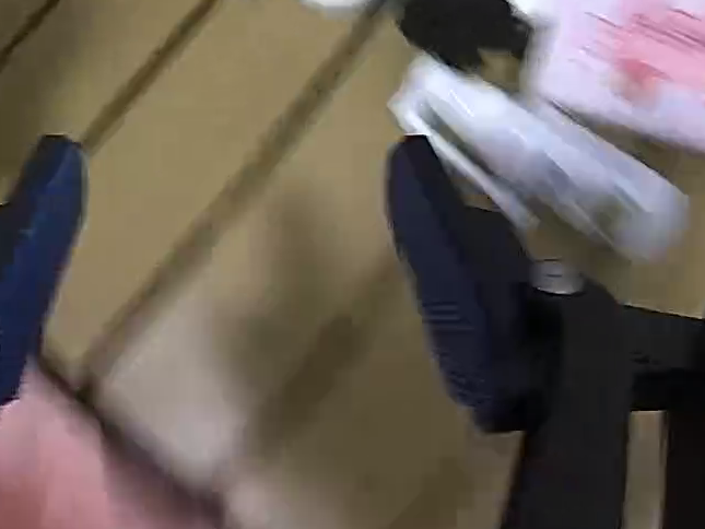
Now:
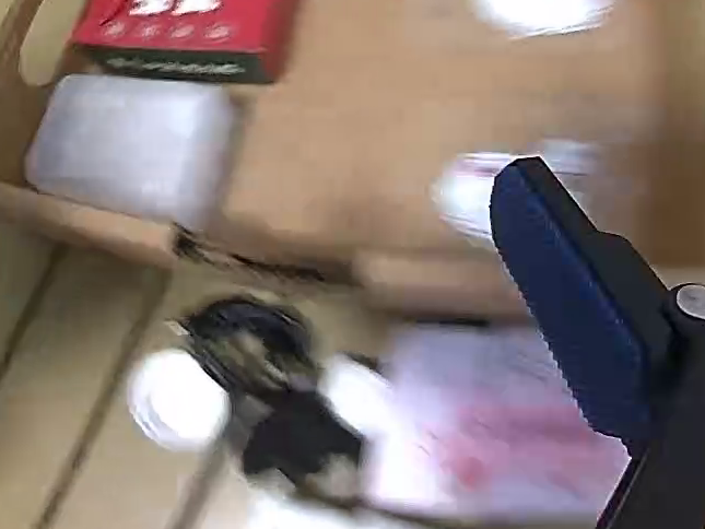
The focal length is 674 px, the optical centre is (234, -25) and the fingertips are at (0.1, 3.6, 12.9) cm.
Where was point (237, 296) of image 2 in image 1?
out of view
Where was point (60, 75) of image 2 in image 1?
out of view
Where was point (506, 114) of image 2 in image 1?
out of view
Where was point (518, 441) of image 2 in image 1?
[689, 51]
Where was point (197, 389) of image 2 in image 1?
out of view
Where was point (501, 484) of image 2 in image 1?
[670, 97]
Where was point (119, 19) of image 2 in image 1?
out of view
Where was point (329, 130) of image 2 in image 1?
out of view
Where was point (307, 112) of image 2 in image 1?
out of view
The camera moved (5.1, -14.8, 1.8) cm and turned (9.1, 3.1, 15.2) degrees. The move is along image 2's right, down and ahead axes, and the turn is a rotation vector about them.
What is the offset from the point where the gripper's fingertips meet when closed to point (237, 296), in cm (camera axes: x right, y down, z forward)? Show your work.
In image 1: out of view, so can't triangulate
Depth by eye: about 25.7 cm
Right of the camera: about 0.1 cm
Down from the camera: about 13.3 cm
Offset = (right, down, depth) - fingertips = (0.1, 13.3, 25.7) - (0.1, 3.6, 12.9) = (0.0, 9.7, 12.8) cm
Between the fingers? no
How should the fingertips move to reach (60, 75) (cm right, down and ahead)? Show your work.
In image 1: out of view, so can't triangulate
Depth by eye: about 35.8 cm
Right of the camera: about -9.5 cm
Down from the camera: about 5.5 cm
Offset = (right, down, depth) - fingertips = (-9.5, 5.5, 35.8) - (0.1, 3.6, 12.9) = (-9.6, 1.9, 22.9) cm
Between the fingers? no
